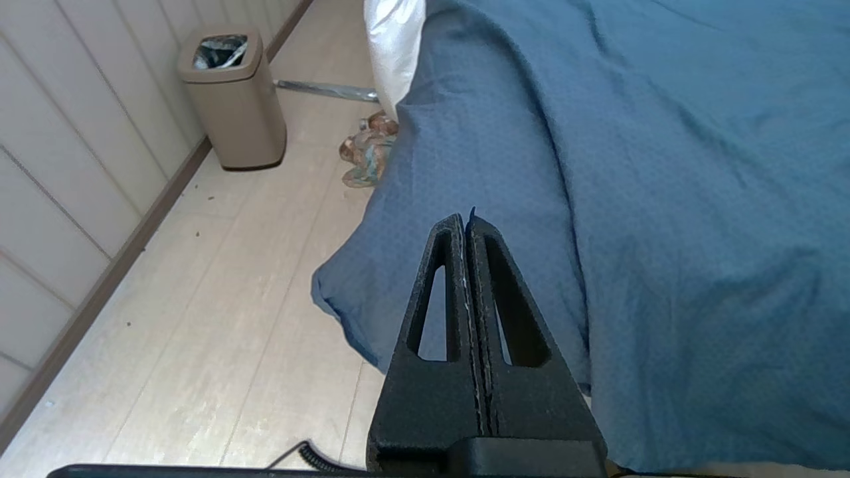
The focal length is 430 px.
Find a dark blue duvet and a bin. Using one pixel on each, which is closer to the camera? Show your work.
Dark blue duvet: at (629, 123), depth ≈ 36.9 cm
Bin: at (231, 88), depth ≈ 106.9 cm
Depths: 36.9 < 106.9
Answer: dark blue duvet
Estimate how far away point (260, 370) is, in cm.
89.9
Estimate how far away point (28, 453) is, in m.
0.80
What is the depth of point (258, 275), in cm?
105.0
